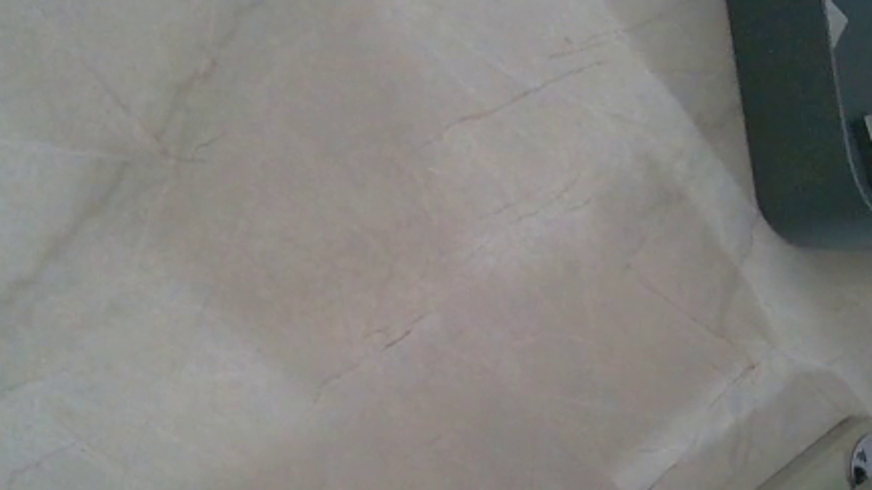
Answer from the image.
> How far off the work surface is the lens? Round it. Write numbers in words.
nineteen centimetres
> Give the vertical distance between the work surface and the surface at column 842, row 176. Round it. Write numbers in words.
four centimetres
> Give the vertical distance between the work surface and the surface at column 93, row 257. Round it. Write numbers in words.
zero centimetres
